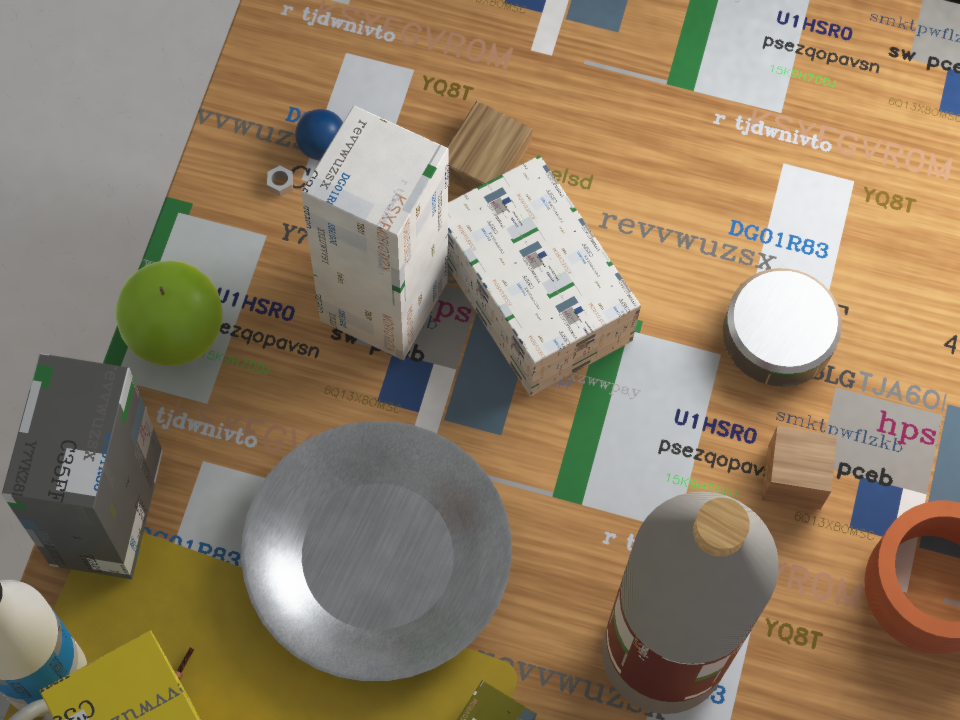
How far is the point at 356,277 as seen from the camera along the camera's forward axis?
1355 millimetres

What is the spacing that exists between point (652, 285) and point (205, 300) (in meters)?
0.340

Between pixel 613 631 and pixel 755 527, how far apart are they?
0.184m

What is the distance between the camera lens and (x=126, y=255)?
233.8 cm

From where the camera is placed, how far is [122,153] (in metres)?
2.389

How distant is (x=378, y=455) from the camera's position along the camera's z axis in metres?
1.415

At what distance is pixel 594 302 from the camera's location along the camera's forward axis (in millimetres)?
1404

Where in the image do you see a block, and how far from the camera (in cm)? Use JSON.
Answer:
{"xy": [486, 147], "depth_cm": 149.8}

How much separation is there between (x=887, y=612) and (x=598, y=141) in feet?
1.418

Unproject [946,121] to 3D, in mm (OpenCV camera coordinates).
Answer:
(370, -189, 1543)

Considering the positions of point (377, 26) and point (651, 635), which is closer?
point (651, 635)

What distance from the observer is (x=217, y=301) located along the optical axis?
55.95 inches

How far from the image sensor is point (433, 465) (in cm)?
141.1

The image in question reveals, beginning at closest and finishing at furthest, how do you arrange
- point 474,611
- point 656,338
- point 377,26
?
point 474,611 < point 656,338 < point 377,26

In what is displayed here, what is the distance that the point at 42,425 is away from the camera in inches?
49.41

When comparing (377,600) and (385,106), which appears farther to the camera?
(385,106)

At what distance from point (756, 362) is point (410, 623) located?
1.039ft

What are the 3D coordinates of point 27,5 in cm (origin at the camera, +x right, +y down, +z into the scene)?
(-57.3, -44.9, 246.5)

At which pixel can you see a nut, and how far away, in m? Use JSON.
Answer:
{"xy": [276, 174], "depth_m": 1.508}
